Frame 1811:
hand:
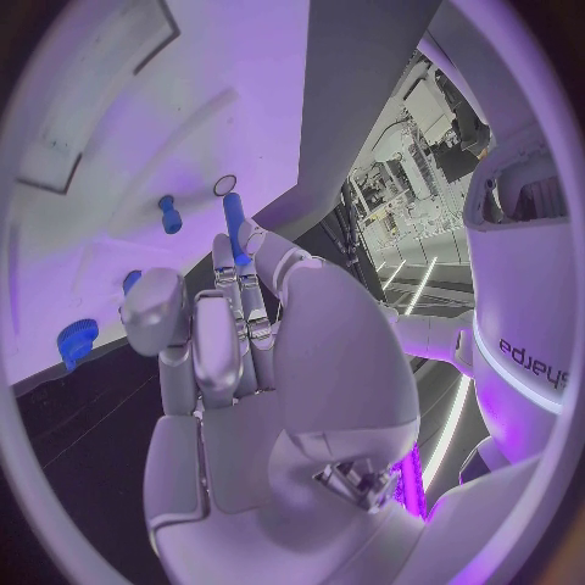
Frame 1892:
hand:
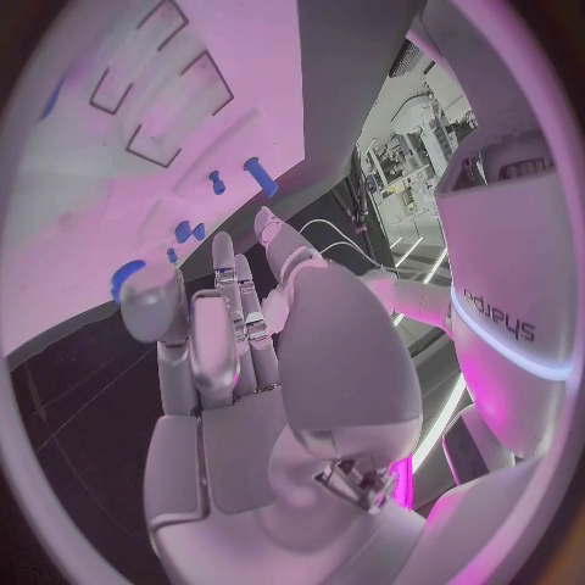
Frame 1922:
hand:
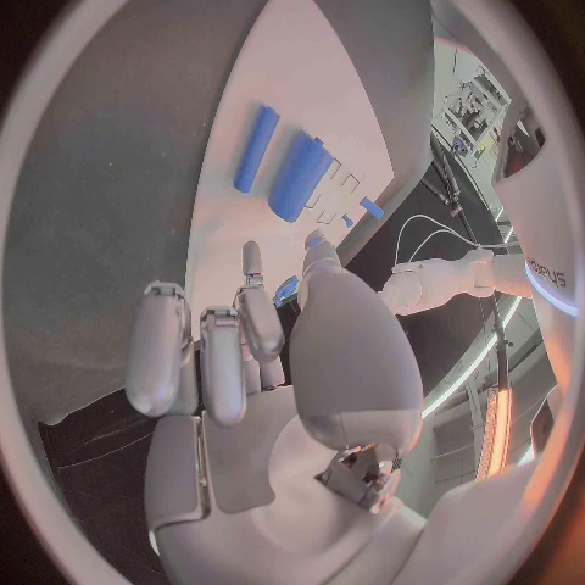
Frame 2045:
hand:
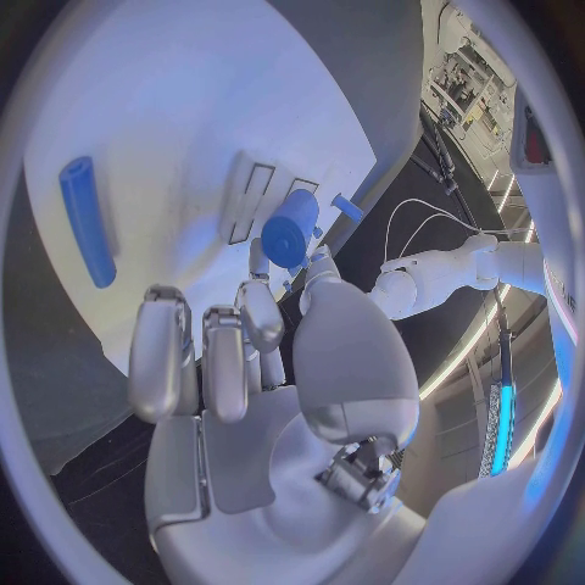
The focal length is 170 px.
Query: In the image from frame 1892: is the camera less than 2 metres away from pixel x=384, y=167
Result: No
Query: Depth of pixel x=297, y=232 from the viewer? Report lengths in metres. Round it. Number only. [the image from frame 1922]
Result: 0.24
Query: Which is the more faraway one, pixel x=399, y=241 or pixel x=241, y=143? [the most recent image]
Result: pixel x=399, y=241
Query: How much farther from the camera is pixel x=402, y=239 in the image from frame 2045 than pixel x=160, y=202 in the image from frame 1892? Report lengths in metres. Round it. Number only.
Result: 0.46
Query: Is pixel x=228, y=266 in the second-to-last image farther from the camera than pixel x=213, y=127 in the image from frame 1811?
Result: Yes
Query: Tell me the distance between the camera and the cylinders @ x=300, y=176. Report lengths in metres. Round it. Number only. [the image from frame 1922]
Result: 0.12
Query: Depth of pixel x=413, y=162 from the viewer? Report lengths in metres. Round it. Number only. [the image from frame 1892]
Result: 2.12
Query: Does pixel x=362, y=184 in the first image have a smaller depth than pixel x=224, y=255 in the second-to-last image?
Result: No
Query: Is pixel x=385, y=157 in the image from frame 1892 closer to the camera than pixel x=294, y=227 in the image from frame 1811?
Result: No
